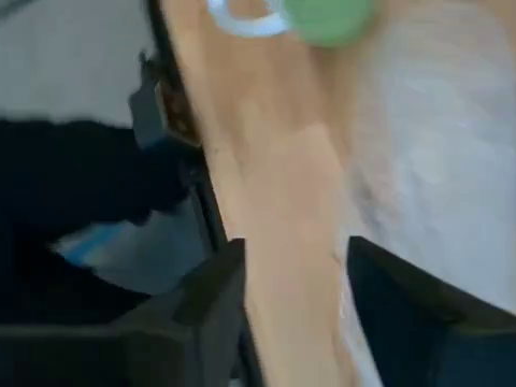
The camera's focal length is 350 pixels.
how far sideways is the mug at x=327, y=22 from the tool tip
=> right by 2.6 centimetres
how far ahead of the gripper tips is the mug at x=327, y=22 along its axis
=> roughly 15.7 centimetres
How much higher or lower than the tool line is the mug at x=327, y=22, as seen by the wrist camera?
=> up by 8.2 centimetres
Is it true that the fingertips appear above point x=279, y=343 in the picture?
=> yes
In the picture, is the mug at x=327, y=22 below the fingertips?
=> no
